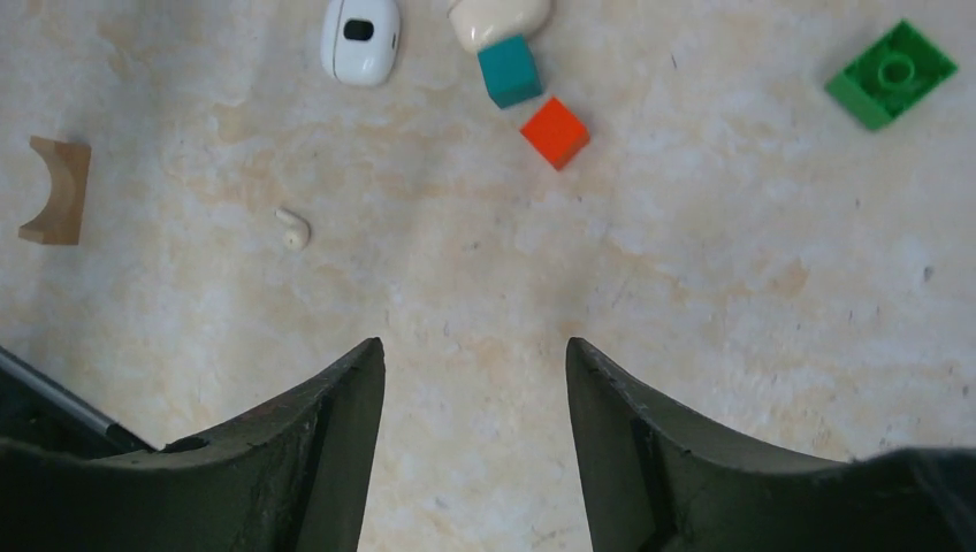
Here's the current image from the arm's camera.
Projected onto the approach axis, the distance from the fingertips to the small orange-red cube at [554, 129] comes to 0.139 meters.
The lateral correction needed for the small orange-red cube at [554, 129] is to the right.
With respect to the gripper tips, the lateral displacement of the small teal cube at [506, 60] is 0.014 meters right.
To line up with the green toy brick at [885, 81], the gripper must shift right.
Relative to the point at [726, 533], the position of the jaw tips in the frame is higher.
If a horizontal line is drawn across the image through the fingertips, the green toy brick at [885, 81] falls above it.
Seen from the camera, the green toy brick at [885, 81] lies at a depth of 0.215 meters.
